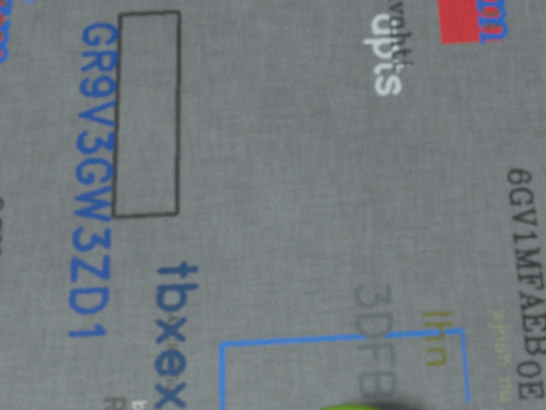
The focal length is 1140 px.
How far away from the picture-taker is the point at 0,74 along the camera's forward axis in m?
0.61

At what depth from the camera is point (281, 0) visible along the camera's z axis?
2.024 feet

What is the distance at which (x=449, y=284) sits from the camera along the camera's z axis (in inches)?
21.70

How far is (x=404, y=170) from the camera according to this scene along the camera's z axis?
575 mm

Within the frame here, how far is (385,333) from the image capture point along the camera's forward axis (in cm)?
54.6
